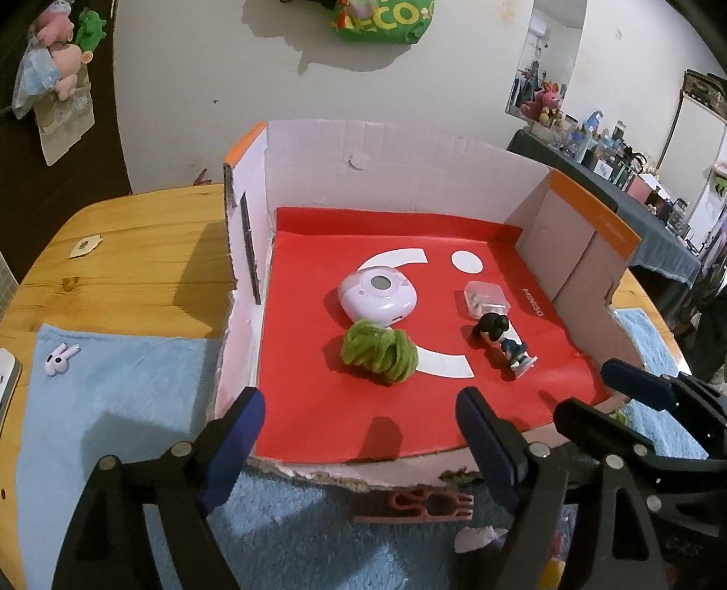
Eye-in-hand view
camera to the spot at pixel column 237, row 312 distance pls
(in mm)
147 millimetres
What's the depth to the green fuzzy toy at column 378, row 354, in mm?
154 millimetres
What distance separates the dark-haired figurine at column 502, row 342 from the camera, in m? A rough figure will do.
0.19 metres
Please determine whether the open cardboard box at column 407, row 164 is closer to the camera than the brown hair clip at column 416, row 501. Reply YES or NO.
NO
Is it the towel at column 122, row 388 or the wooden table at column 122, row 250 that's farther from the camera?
the wooden table
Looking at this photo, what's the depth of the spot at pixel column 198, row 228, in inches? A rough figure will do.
11 inches
